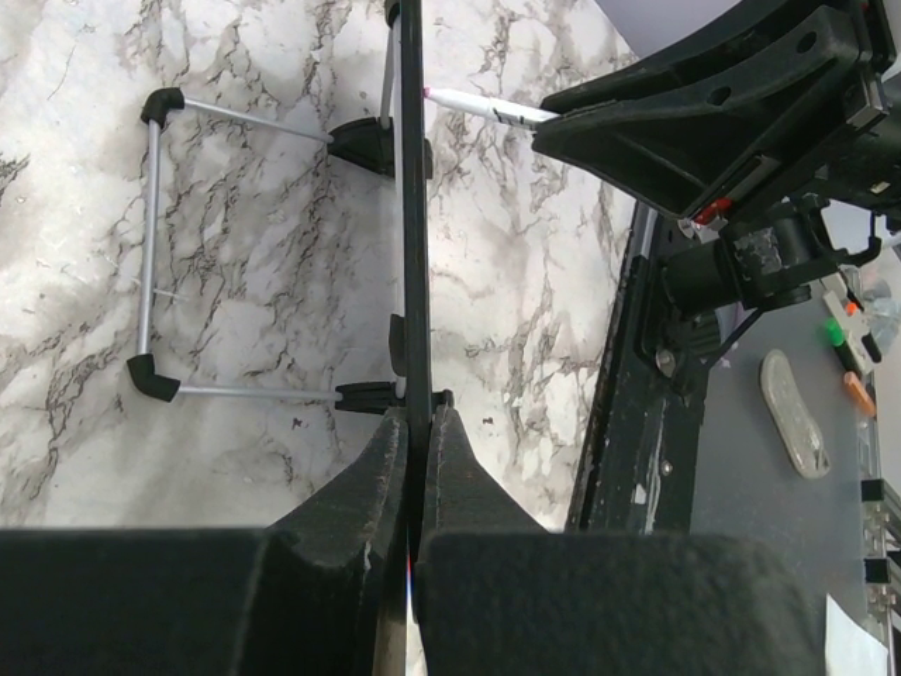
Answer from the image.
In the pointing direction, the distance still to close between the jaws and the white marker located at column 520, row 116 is 167 mm.
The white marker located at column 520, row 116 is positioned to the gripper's right.
